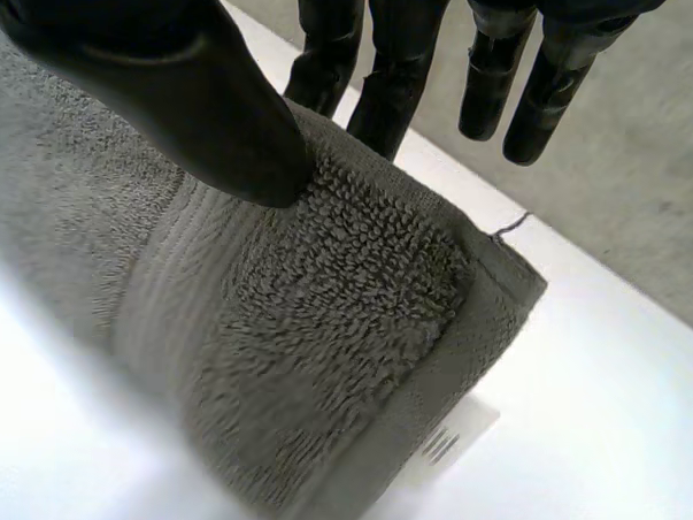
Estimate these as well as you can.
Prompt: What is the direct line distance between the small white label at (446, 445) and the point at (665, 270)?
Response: about 16.6 inches

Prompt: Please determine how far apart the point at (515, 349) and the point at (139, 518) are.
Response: about 14.5 inches

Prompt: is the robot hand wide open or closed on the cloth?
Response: looks partly closed, around the towel's edge

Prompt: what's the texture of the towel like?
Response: it's covered in fuzzy little loops, with a flatter woven band and smooth hems.

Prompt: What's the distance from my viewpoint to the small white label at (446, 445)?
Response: about 14.8 inches

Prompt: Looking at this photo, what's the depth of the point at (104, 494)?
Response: about 11.3 inches

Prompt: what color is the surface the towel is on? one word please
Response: white

